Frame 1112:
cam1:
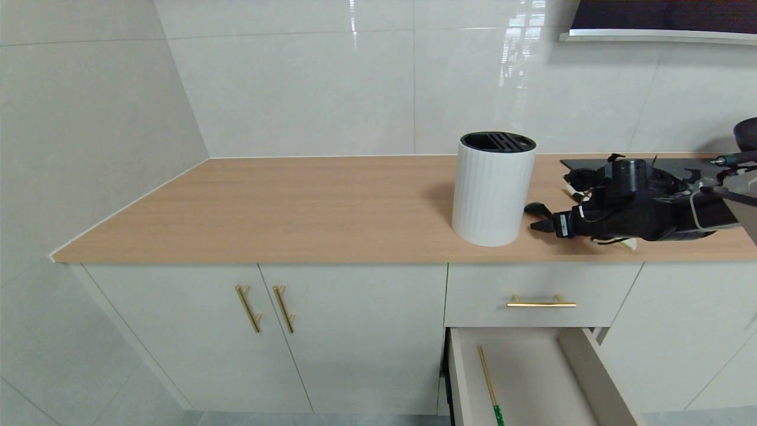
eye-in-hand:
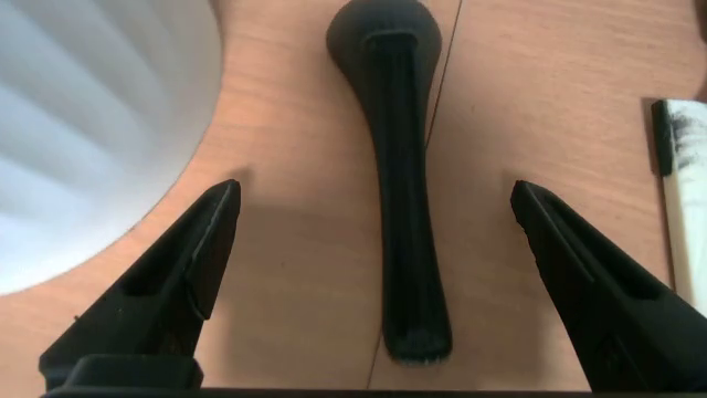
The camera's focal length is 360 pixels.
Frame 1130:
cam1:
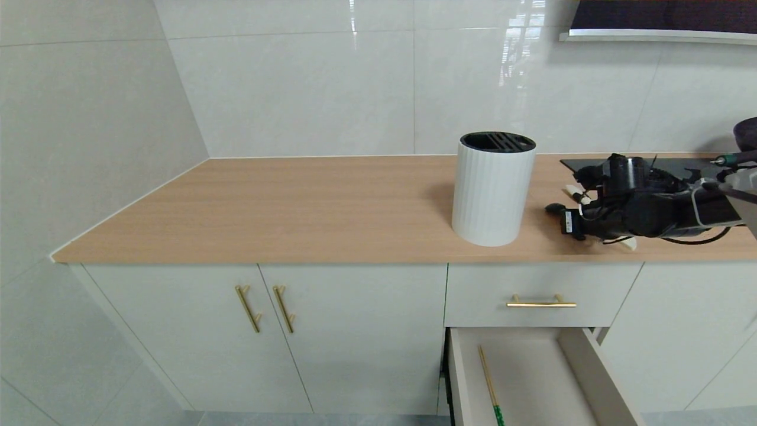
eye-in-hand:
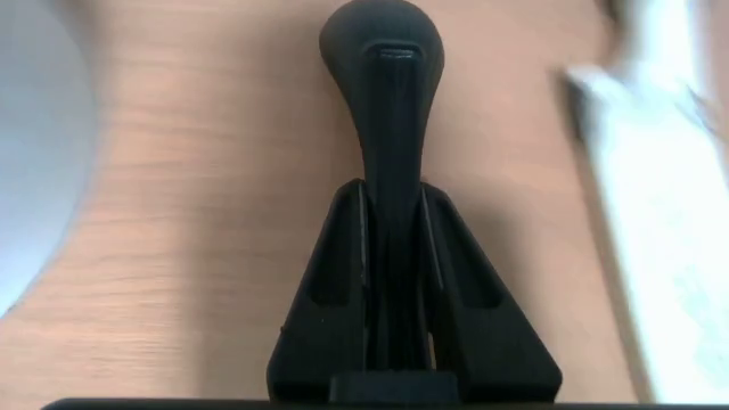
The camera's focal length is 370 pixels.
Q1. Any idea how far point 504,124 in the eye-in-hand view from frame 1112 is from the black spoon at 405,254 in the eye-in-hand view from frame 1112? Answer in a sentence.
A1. The black spoon at 405,254 in the eye-in-hand view from frame 1112 lies at a distance from point 504,124 in the eye-in-hand view from frame 1112 of about 73 millimeters.

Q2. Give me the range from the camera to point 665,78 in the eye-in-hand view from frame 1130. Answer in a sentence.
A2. The estimated depth of point 665,78 in the eye-in-hand view from frame 1130 from the camera is 167 millimeters.

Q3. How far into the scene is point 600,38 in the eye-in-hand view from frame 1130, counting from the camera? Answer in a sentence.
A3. The distance between the camera and point 600,38 in the eye-in-hand view from frame 1130 comes out to 169 millimeters.

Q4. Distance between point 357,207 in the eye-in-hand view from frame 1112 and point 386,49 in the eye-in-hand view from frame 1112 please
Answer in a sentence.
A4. Measured in 3D, the distance from point 357,207 in the eye-in-hand view from frame 1112 to point 386,49 in the eye-in-hand view from frame 1112 is 64 millimeters.

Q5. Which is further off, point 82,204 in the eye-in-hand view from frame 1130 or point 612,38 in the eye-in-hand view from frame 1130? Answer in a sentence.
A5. Of the two, point 82,204 in the eye-in-hand view from frame 1130 and point 612,38 in the eye-in-hand view from frame 1130, the farther is point 612,38 in the eye-in-hand view from frame 1130.

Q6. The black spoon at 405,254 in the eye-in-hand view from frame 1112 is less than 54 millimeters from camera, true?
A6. No.

